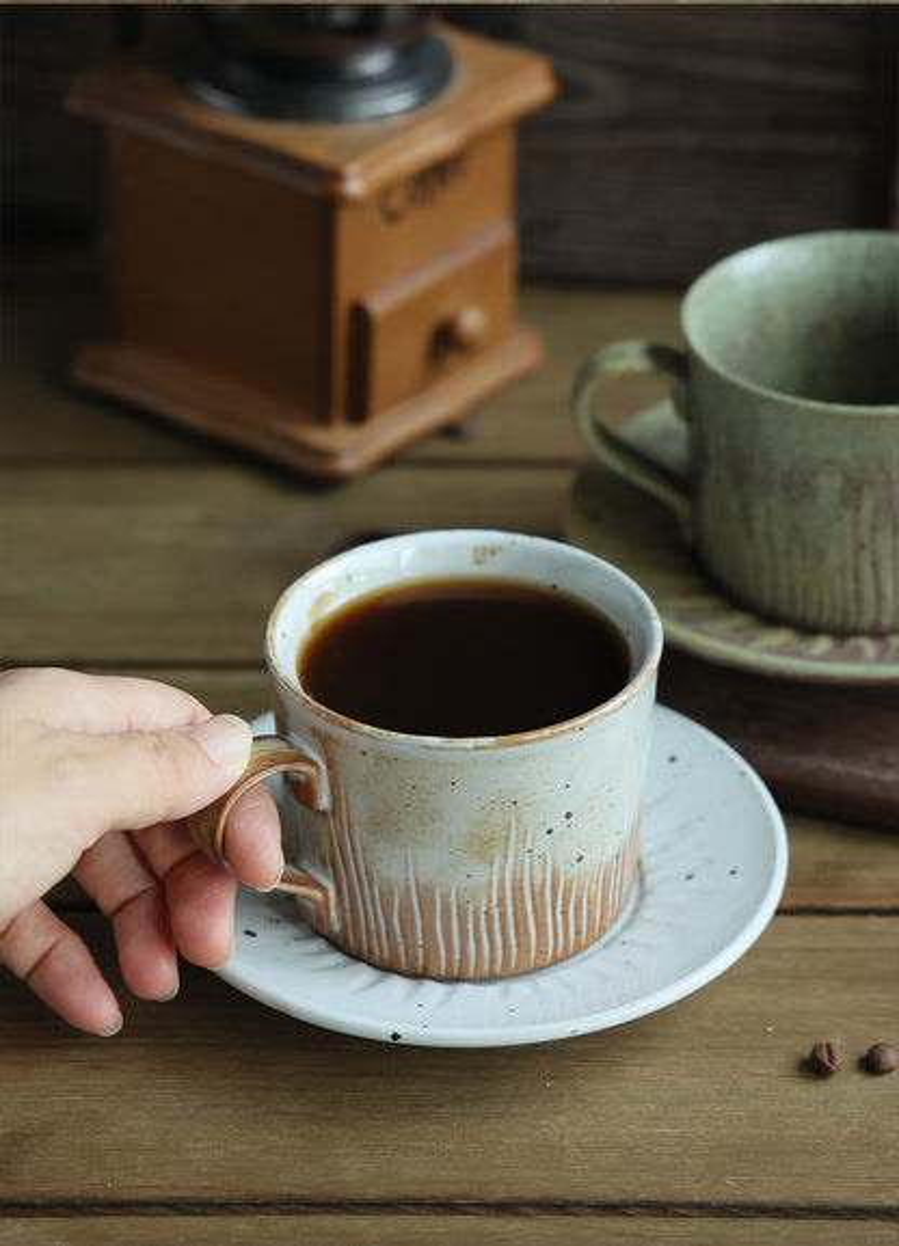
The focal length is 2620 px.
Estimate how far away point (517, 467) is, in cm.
87.2
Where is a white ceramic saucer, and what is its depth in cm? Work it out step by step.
Position in the image: (595, 985)
Opposite edges: (284, 1011), (785, 847)
Size in pixels = √((785 − 284)² + (1011 − 847)²) = 527 px
Actual size ≈ 12.4 cm
Distance from the camera = focal length × actual size / size in pixels = 2620 × 12.4 / 527 = 61.6 cm
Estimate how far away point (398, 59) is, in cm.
85.3
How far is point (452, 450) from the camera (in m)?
0.89
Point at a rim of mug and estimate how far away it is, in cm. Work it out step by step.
Position in the image: (470, 741)
Opposite edges: (266, 646), (660, 642)
Size in pixels = √((660 − 266)² + (646 − 642)²) = 394 px
Actual size ≈ 9.0 cm
Distance from the camera = focal length × actual size / size in pixels = 2620 × 9.0 / 394 = 59.8 cm
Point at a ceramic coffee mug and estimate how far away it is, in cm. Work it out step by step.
Position in the image: (459, 800)
Opposite edges: (428, 972), (493, 532)
Size in pixels = √((493 − 428)² + (972 − 532)²) = 445 px
Actual size ≈ 10.3 cm
Distance from the camera = focal length × actual size / size in pixels = 2620 × 10.3 / 445 = 60.6 cm
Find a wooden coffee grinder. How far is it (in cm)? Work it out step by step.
Position in the image: (312, 229)
Opposite edges: (238, 441), (390, 5)
Size in pixels = √((390 − 238)² + (441 − 5)²) = 462 px
Actual size ≈ 15.2 cm
Distance from the camera = focal length × actual size / size in pixels = 2620 × 15.2 / 462 = 86.2 cm
